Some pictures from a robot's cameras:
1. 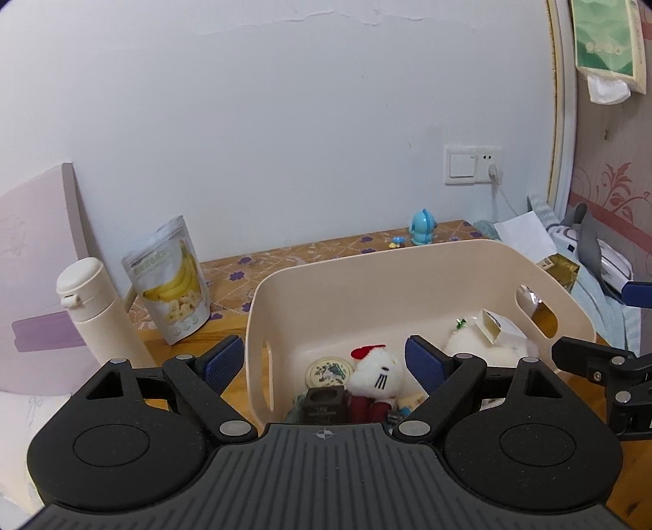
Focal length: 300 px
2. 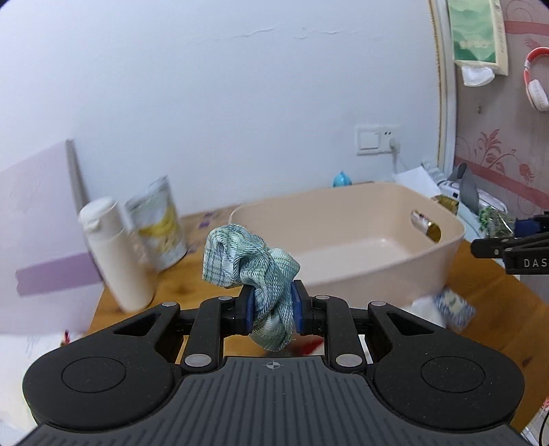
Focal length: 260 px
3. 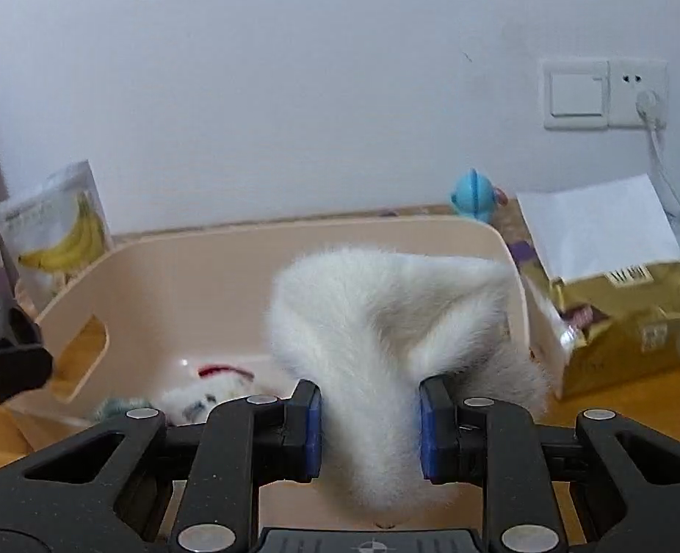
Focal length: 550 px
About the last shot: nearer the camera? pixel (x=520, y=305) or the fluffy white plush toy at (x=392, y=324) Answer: the fluffy white plush toy at (x=392, y=324)
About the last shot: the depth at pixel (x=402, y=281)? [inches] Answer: 5.1 inches
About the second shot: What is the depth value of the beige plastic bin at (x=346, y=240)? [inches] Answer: 17.6 inches
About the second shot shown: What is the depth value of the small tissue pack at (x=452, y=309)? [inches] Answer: 10.4 inches
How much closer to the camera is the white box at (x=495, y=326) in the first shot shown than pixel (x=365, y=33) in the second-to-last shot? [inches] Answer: 12.9 inches
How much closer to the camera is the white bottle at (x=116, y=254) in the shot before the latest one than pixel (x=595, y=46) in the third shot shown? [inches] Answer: 10.2 inches
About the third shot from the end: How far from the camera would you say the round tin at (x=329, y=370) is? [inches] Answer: 12.3 inches
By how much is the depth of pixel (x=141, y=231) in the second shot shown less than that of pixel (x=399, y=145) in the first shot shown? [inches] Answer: 6.1 inches
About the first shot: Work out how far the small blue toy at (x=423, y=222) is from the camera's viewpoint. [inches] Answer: 21.4 inches
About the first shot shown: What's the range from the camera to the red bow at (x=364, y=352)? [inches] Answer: 11.8 inches
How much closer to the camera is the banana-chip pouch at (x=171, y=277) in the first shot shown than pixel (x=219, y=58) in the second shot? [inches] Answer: 5.3 inches
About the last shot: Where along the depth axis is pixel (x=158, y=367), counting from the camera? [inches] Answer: 17.5 inches
